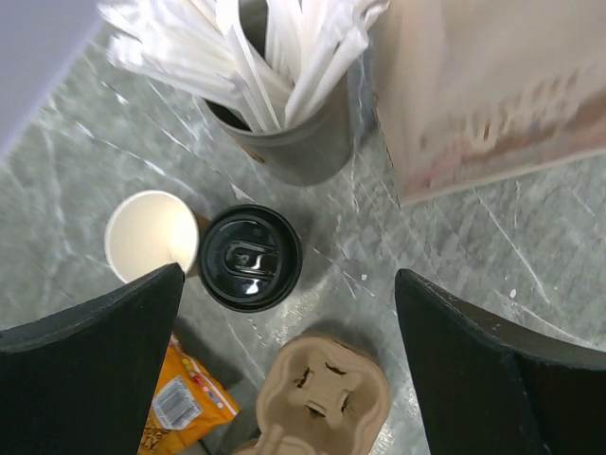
Input: How far is the spot at pixel column 119, row 69 to the spot at pixel column 493, row 229 in mm? Reply in plain English.
Output: Close to 468 millimetres.
Input: What's the spatial distance between the spot at pixel column 144, row 400 and the spot at pixel column 165, row 291 in mm? Reply in plain English.
Output: It comes to 36 millimetres.
Input: What's the camera depth reading for the spot at pixel column 165, row 291 in mm? Reply in plain English.
Output: 132 millimetres, roughly.
